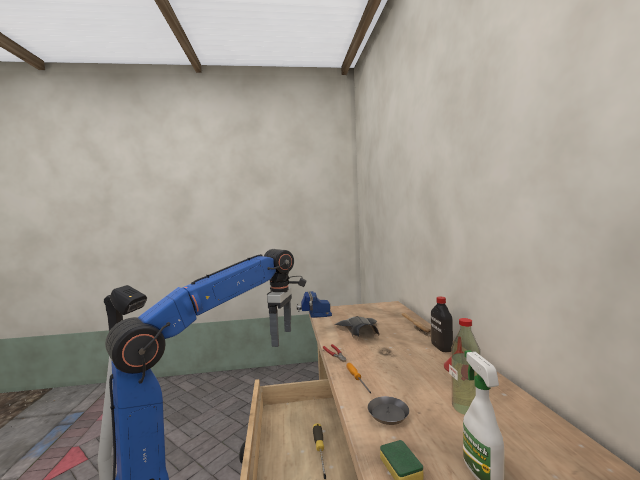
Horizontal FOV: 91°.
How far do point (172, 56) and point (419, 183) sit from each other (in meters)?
2.440

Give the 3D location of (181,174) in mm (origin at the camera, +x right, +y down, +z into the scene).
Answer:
(-1285, -608, 2892)

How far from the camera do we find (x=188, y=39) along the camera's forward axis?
248.8cm

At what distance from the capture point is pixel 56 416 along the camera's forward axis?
244.6cm

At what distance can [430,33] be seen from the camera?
5.062 ft

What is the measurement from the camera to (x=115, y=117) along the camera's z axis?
2786 mm

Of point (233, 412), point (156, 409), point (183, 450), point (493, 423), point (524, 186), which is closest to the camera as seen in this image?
point (493, 423)

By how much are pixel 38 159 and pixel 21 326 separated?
150.6cm

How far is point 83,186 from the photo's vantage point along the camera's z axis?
9.166 ft

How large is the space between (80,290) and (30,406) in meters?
0.985

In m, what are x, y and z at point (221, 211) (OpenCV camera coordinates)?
(-0.936, -0.271, 2.962)

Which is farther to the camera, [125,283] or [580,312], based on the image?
[125,283]

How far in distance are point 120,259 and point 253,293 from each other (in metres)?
1.252

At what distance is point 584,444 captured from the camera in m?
0.793

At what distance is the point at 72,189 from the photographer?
2784 mm

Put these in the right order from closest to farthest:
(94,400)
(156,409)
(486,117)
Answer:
(156,409) < (486,117) < (94,400)

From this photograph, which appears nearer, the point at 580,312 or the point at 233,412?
the point at 580,312

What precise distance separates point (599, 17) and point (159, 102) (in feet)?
10.019

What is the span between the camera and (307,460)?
98.2cm

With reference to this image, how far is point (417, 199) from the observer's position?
1782 millimetres

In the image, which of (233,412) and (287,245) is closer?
(233,412)

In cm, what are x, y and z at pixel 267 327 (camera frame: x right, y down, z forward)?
(-52.1, 86.9, 309.5)

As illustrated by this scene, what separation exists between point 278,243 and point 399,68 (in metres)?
1.808
